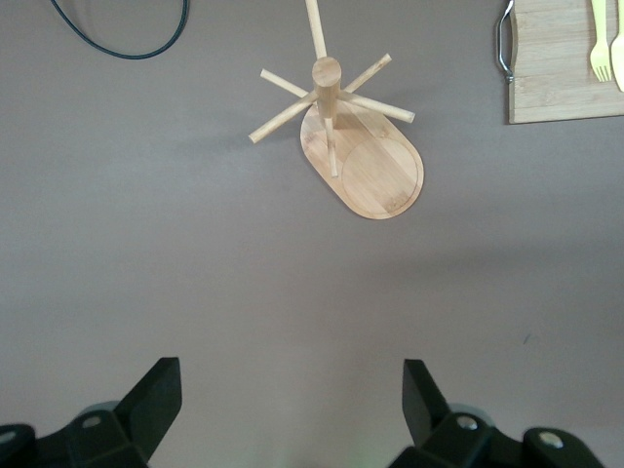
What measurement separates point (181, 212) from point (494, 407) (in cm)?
63.8

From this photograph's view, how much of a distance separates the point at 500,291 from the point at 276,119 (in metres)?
0.487

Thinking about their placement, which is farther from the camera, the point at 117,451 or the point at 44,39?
the point at 44,39

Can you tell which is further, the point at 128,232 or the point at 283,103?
the point at 128,232

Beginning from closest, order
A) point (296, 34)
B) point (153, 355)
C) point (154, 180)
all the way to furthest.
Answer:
1. point (296, 34)
2. point (154, 180)
3. point (153, 355)

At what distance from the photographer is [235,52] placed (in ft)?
1.908

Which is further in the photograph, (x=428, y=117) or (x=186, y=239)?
(x=186, y=239)

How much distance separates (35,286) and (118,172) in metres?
0.254

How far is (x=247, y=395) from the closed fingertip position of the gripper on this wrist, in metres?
0.564

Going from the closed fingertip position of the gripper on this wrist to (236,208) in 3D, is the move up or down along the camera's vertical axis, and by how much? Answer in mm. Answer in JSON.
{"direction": "up", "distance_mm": 111}

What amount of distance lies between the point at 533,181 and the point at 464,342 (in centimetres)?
28.8

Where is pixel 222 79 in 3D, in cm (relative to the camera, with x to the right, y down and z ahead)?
(-14.4, -24.8, 58.9)

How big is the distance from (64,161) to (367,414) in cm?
67.2

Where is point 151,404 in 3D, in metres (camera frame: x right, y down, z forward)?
(-0.054, 0.055, 0.124)

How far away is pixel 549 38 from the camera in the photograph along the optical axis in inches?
21.66

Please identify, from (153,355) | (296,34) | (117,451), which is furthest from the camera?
(153,355)

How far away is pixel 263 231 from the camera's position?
0.625 metres

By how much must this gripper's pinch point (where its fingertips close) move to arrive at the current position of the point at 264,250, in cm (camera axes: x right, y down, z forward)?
(-7.3, -4.2, 46.5)

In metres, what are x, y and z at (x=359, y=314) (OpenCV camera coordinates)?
(0.075, 0.129, 0.642)

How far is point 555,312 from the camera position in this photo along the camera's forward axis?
2.072ft

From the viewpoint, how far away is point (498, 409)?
66.2 cm

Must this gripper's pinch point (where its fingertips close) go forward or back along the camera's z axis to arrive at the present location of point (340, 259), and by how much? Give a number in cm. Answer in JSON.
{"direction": "forward", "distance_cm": 46.4}

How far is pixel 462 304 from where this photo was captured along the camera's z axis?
63.4 centimetres

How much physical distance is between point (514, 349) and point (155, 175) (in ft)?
2.199

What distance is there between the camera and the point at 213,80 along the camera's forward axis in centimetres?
58.9

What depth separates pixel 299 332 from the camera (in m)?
0.651

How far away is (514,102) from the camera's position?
0.567 m
